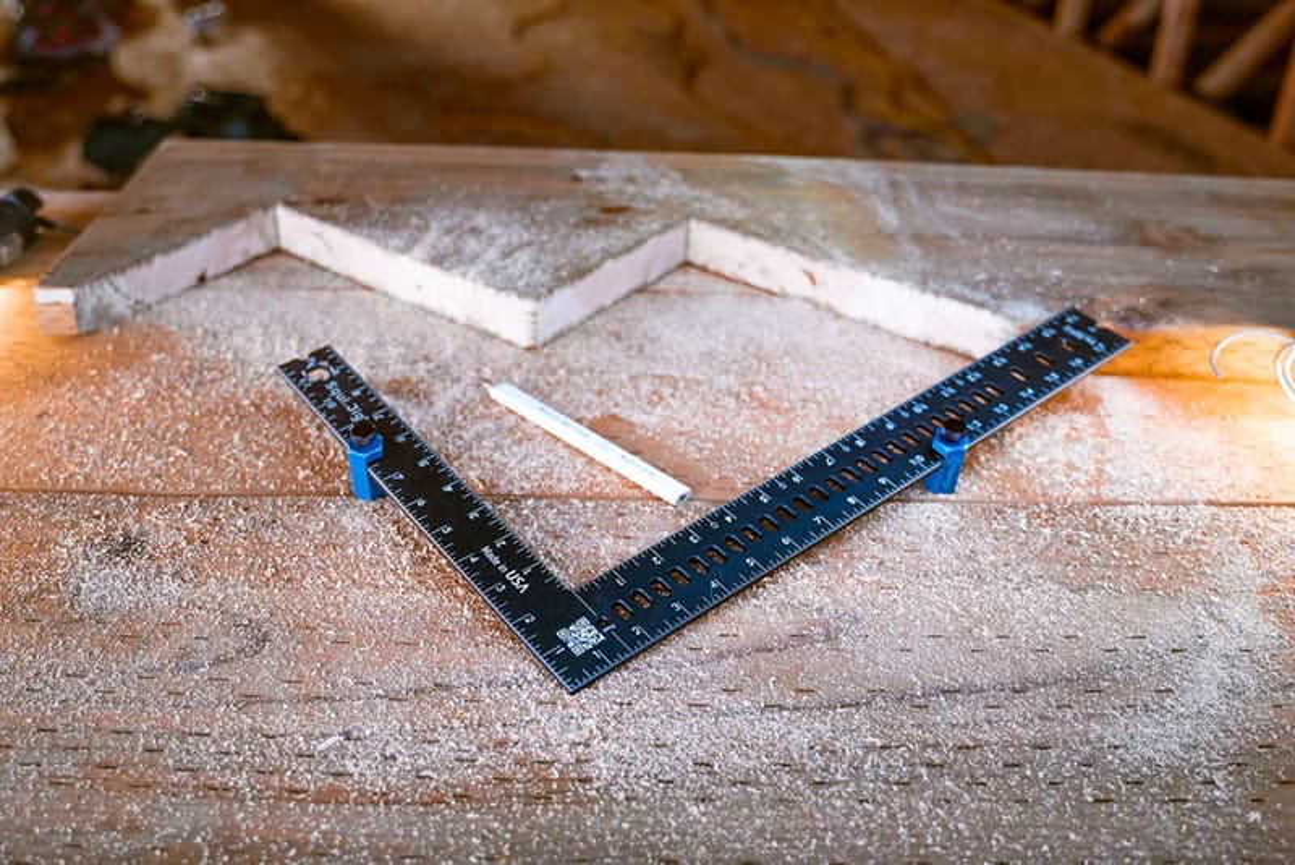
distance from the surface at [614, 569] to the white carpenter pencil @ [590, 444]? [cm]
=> About 11.7 cm
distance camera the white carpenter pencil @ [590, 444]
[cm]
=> About 110.9 cm
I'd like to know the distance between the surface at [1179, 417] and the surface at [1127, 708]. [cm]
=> About 28.2 cm
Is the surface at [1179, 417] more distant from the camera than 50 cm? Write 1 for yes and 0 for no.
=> 1
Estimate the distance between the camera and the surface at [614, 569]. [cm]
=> About 101.8 cm
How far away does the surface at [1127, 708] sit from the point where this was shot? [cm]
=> About 95.8 cm
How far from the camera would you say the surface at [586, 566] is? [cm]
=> About 102.7 cm
